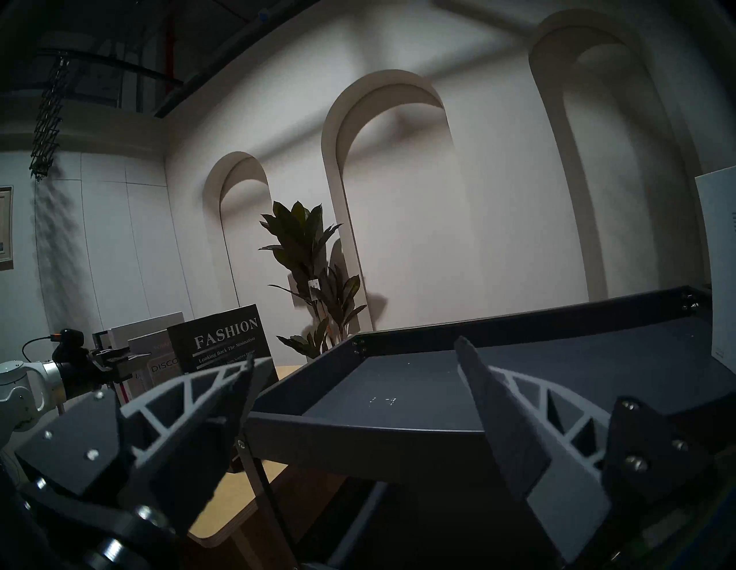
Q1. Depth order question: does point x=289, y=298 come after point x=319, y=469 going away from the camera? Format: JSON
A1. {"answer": true}

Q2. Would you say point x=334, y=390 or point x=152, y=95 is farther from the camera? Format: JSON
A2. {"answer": "point x=152, y=95"}

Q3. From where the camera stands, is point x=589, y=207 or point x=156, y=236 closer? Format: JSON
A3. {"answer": "point x=589, y=207"}

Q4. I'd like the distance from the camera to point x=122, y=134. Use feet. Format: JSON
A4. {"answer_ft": 6.7}

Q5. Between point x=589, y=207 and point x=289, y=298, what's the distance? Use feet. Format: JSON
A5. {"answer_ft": 6.9}

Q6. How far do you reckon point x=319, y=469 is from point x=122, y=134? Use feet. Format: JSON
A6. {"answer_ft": 10.3}

